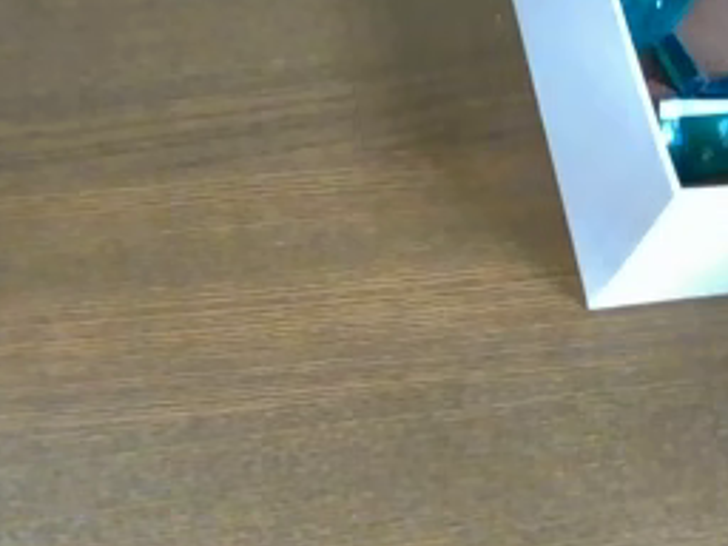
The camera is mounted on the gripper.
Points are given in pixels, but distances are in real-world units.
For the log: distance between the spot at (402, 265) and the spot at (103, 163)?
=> ~12.5 centimetres
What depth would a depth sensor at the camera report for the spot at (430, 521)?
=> ~31.6 centimetres
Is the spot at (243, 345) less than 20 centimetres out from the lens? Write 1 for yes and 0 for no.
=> 0
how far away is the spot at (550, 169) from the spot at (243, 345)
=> ~14.1 centimetres
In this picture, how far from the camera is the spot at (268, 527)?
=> ~31.2 centimetres
